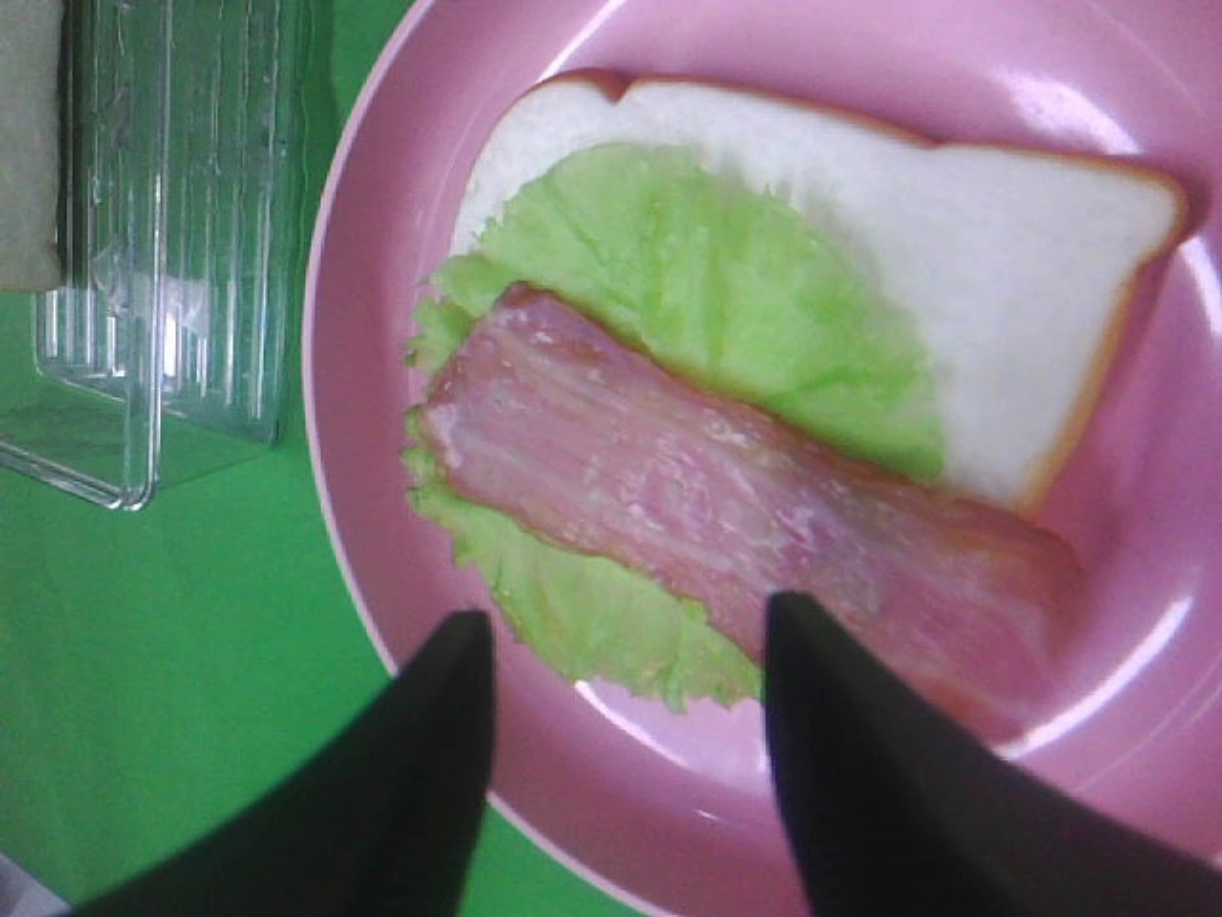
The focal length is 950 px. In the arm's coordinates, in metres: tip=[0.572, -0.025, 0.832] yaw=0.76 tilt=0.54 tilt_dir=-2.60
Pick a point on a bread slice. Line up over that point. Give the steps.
Bread slice: at (1012, 249)
Going straight down, the gripper lands at: (778, 521)
Gap right in the picture: about 0.033 m
Gap up in the picture: about 0.049 m
Picture right, in the arm's axes = (cos(yaw), sin(yaw)) = (cos(0.76), sin(0.76)) = (0.725, 0.689)
Picture up, in the arm's axes = (-sin(yaw), cos(yaw)) = (-0.689, 0.725)
Move = gap right * picture right + gap up * picture up = 0.033 * (0.725, 0.689) + 0.049 * (-0.689, 0.725) = (-0.010, 0.058) m
Target = tip + move = (0.572, -0.025) + (-0.010, 0.058) = (0.562, 0.033) m
Length of the move = sqrt((-0.010)^2 + 0.058^2) = 0.059 m
Lined up before moving (within 0.02 m)? 0.059 >= 0.02, so no
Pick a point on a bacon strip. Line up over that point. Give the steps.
Bacon strip: at (554, 425)
Going straight down, the gripper lands at: (778, 521)
Gap right in the picture: about -0.049 m
Gap up in the picture: about 0.011 m
Picture right, in the arm's axes = (cos(yaw), sin(yaw)) = (cos(0.76), sin(0.76)) = (0.725, 0.689)
Picture up, in the arm's axes = (-sin(yaw), cos(yaw)) = (-0.689, 0.725)
Move = gap right * picture right + gap up * picture up = -0.049 * (0.725, 0.689) + 0.011 * (-0.689, 0.725) = (-0.043, -0.026) m
Target = tip + move = (0.572, -0.025) + (-0.043, -0.026) = (0.529, -0.051) m
Length of the move = sqrt((-0.043)^2 + (-0.026)^2) = 0.050 m
Lined up before moving (within 0.02 m)? 0.050 >= 0.02, so no
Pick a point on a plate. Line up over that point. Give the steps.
Plate: at (652, 801)
Going straight down, the gripper lands at: (778, 521)
Gap right in the picture: about -0.028 m
Gap up in the picture: about -0.073 m
Picture right, in the arm's axes = (cos(yaw), sin(yaw)) = (cos(0.76), sin(0.76)) = (0.725, 0.689)
Picture up, in the arm's axes = (-sin(yaw), cos(yaw)) = (-0.689, 0.725)
Move = gap right * picture right + gap up * picture up = -0.028 * (0.725, 0.689) + (-0.073) * (-0.689, 0.725) = (0.030, -0.072) m
Target = tip + move = (0.572, -0.025) + (0.030, -0.072) = (0.602, -0.097) m
Length of the move = sqrt(0.030^2 + (-0.072)^2) = 0.078 m
Lined up before moving (within 0.02 m)? 0.078 >= 0.02, so no
